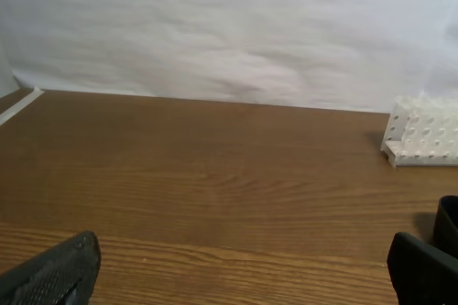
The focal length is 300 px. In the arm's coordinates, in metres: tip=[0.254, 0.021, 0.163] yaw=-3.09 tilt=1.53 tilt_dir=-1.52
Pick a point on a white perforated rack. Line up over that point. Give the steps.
White perforated rack: pixel (444, 131)
Where the gripper would land: below the image
Error right in the image ≈ 0.274 m
Error up in the image ≈ 0.327 m
Image right, in the arm's axes = (cos(yaw), sin(yaw)) = (cos(-3.09), sin(-3.09)) = (-0.999, -0.052)
Image up, in the arm's axes = (-sin(yaw), cos(yaw)) = (0.052, -0.999)
Move = error right · image right + error up · image up = 0.274 · (-0.999, -0.052) + 0.327 · (0.052, -0.999) = (-0.257, -0.341) m
New position = tip + move = (0.254, 0.021) + (-0.257, -0.341) = (-0.003, -0.320) m
Length of the move = √((-0.257)² + (-0.341)²) = 0.427 m
Lined up before the move (within 0.02 m)? 0.427 ≥ 0.02, so no
